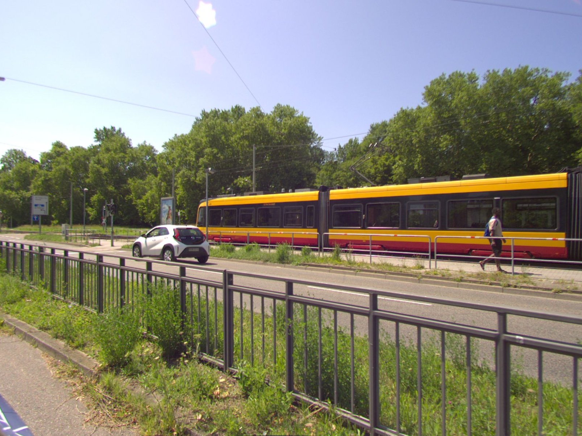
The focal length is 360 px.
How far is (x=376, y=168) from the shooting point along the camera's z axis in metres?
55.4

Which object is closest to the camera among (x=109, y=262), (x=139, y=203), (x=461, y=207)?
(x=109, y=262)

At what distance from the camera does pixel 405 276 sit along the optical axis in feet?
34.7

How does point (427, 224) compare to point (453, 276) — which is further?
point (427, 224)

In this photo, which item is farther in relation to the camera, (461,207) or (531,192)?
(461,207)

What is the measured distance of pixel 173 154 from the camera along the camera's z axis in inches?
3081

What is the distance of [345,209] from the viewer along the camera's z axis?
21.9 m

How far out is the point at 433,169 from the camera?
5031 cm

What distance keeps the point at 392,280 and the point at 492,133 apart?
48.8m

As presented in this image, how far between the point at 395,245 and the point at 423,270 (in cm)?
656

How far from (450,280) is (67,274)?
9.91m

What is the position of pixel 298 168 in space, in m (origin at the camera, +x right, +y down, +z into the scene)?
(1.19, -8.61, 64.99)

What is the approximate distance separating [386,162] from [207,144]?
33286mm

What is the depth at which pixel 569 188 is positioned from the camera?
1327 cm

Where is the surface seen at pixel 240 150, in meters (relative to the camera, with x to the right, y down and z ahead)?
(-9.41, -12.21, 67.32)

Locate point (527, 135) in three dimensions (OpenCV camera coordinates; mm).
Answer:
(30675, -10408, 48273)

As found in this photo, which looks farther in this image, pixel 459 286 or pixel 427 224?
pixel 427 224

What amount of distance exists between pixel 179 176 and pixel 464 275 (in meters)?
63.2

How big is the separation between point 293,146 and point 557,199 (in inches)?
2166

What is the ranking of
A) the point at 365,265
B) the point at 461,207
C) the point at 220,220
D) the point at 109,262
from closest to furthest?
1. the point at 365,265
2. the point at 109,262
3. the point at 461,207
4. the point at 220,220

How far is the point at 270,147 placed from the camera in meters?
73.1

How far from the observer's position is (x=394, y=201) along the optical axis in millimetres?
17606

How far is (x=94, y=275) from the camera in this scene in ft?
30.1
